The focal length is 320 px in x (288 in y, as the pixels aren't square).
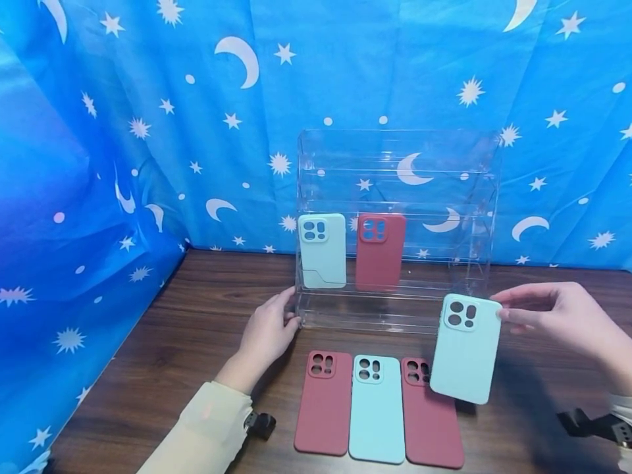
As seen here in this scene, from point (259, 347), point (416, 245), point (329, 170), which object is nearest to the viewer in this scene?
point (259, 347)

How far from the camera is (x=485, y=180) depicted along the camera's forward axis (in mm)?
546

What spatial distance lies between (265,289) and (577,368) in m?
0.56

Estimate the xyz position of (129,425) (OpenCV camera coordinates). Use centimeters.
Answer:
(-28.2, 31.7, 48.7)

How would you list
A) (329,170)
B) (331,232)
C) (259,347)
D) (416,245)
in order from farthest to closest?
(416,245)
(329,170)
(331,232)
(259,347)

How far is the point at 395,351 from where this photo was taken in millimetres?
538

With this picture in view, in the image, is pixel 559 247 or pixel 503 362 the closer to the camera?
pixel 503 362

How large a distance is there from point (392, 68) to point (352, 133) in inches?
4.91

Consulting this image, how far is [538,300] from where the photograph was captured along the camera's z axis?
395 mm

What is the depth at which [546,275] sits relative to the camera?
0.70m

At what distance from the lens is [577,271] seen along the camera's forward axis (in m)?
0.69

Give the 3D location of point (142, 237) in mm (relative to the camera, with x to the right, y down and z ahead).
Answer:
(-306, 2, 570)

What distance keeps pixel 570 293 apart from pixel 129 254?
2.057 feet

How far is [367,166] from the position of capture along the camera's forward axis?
575 millimetres

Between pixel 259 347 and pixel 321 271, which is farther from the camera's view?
pixel 321 271

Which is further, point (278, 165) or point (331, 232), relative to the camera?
point (278, 165)

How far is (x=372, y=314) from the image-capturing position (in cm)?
61.3

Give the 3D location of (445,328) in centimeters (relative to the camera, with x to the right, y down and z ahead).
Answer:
(18.2, 14.2, 43.9)

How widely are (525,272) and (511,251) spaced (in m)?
0.10

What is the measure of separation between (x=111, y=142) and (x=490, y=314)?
649mm

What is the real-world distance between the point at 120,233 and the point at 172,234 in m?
0.23

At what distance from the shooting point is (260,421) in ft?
1.47

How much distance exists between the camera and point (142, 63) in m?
0.51
